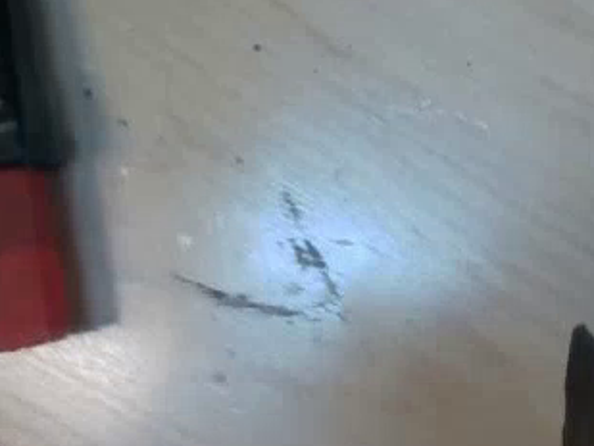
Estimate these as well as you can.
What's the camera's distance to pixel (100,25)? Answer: Roughly 32.3 cm from the viewpoint.
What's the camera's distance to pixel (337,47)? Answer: Roughly 31.2 cm from the viewpoint.
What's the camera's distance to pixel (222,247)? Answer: Roughly 31.5 cm from the viewpoint.
